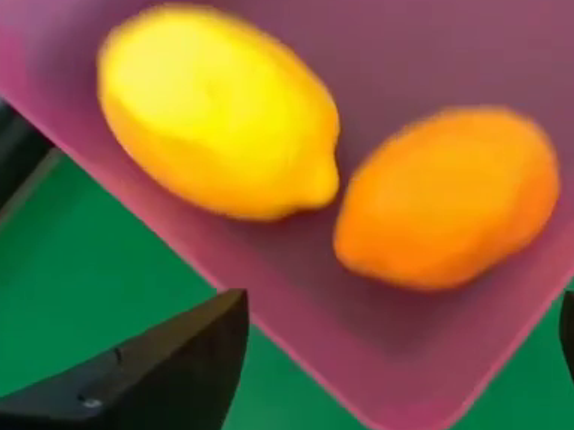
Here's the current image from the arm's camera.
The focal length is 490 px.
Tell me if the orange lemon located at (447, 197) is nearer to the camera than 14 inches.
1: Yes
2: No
1: Yes
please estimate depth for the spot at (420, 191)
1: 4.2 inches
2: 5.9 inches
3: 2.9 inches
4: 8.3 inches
2: 5.9 inches
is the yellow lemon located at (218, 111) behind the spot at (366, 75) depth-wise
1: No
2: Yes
1: No
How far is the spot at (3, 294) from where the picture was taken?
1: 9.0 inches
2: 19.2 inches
1: 9.0 inches
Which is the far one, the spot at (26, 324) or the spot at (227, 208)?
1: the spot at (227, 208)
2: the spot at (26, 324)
2: the spot at (26, 324)
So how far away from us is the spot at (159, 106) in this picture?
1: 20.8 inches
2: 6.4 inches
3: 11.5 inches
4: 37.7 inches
2: 6.4 inches
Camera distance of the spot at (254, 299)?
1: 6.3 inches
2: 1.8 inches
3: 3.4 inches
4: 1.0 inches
1: 6.3 inches
